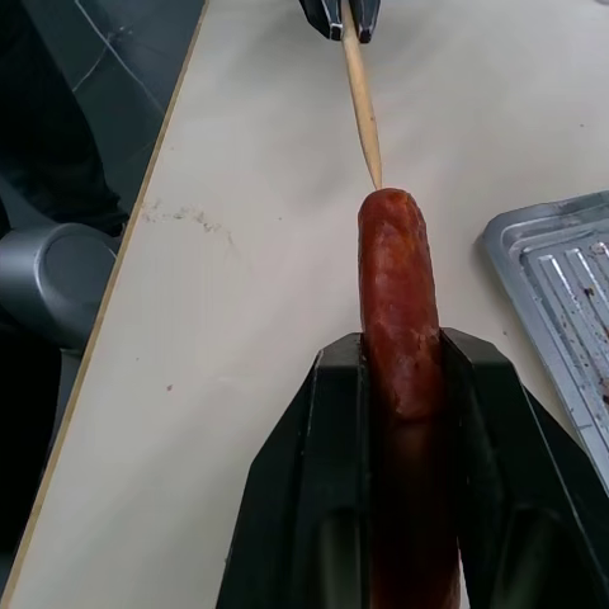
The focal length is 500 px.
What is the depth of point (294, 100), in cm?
28.3
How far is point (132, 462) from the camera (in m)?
0.182
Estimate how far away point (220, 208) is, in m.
0.242
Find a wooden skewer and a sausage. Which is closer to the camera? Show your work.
Wooden skewer: pixel (362, 98), depth ~ 15.3 cm
Sausage: pixel (399, 298), depth ~ 9.3 cm
Depths: 9.3 < 15.3
Answer: sausage
